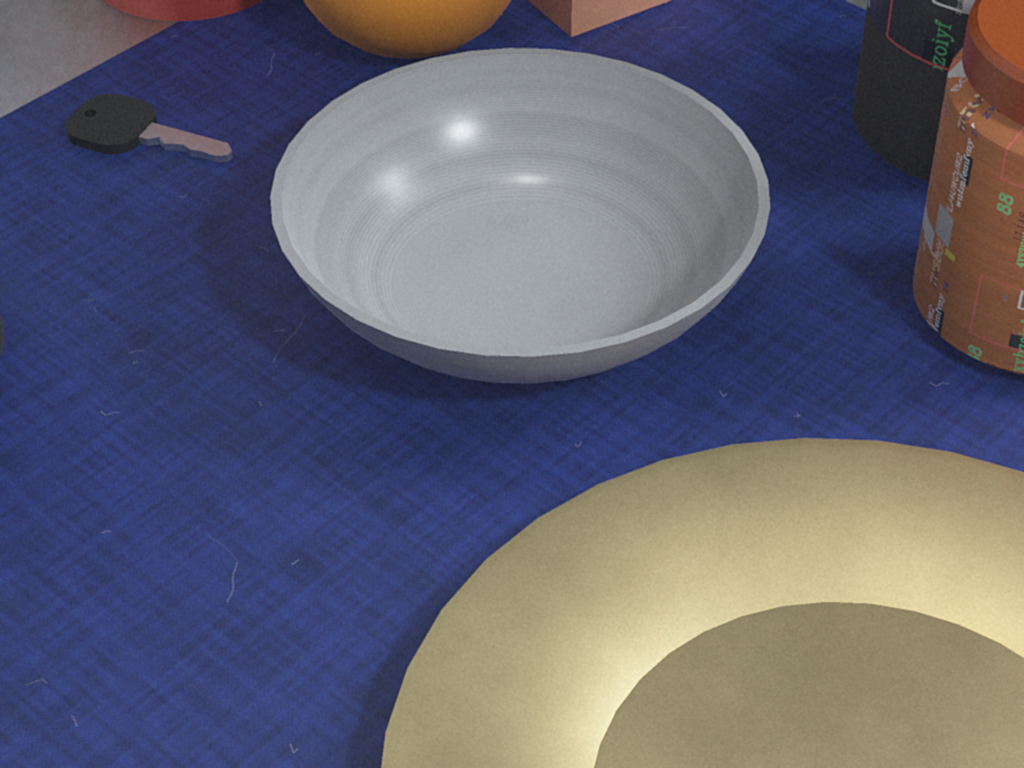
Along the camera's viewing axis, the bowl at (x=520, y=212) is 59.4 centimetres out.
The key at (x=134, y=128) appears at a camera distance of 62.6 centimetres.
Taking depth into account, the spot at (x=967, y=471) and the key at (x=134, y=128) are 28.1 centimetres apart.
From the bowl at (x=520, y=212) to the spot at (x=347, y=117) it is 5.8 centimetres.
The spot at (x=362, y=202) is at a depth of 58.1 centimetres.
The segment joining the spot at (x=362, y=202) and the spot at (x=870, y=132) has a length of 16.0 centimetres.
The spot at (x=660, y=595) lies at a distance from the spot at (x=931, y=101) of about 19.5 centimetres.
